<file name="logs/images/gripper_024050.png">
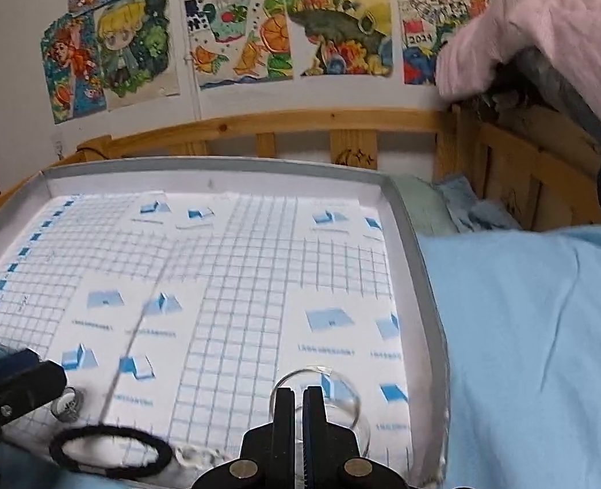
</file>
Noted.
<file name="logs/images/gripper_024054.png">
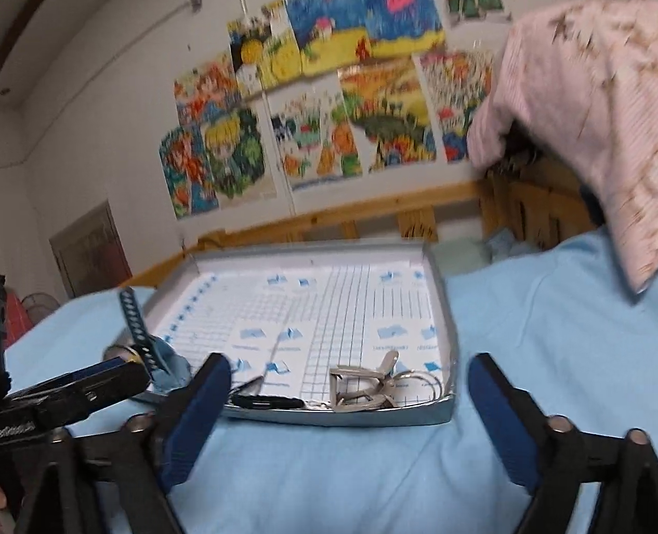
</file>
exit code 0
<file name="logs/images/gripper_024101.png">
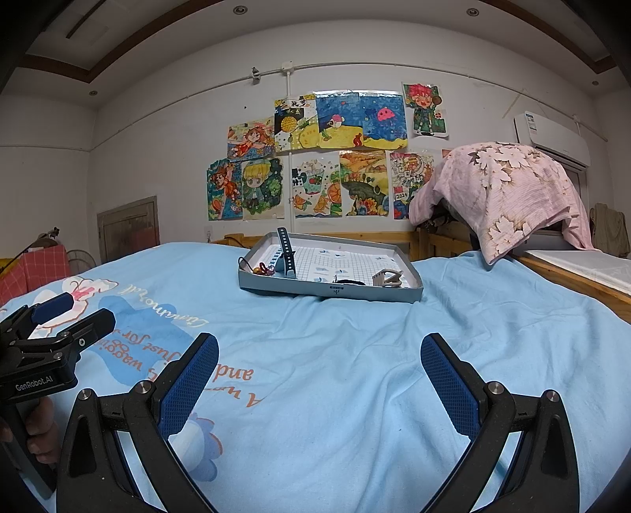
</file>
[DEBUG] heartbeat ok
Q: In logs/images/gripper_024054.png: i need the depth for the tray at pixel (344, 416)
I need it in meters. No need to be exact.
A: About 0.20 m
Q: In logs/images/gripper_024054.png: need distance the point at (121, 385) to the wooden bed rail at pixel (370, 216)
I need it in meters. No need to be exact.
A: About 0.94 m
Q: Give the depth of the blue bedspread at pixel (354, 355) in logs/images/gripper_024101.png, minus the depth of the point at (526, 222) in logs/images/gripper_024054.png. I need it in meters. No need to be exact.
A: -0.52 m
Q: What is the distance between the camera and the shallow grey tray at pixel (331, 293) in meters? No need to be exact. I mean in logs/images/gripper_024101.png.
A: About 0.42 m
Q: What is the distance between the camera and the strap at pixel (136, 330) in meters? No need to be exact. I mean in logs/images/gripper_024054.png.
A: About 0.24 m
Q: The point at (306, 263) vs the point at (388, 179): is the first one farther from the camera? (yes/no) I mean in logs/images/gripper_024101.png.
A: No
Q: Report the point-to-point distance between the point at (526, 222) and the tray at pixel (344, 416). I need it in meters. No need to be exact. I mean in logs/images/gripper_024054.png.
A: About 0.84 m
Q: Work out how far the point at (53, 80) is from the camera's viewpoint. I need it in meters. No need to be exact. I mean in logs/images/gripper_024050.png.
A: About 0.88 m
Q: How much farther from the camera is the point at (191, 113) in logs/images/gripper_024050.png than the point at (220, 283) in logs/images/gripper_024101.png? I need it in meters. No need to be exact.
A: 0.49 m
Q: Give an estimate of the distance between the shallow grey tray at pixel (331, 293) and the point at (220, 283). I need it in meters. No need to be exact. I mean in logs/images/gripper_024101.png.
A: About 0.21 m
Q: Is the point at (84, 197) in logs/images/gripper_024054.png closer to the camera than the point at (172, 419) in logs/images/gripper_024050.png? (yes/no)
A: No
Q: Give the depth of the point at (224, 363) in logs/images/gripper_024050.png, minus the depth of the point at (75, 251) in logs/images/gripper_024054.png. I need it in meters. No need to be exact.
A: -1.40 m
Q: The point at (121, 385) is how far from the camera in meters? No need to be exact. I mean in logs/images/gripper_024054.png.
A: About 0.14 m
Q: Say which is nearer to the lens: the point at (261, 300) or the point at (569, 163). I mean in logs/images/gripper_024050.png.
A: The point at (261, 300)
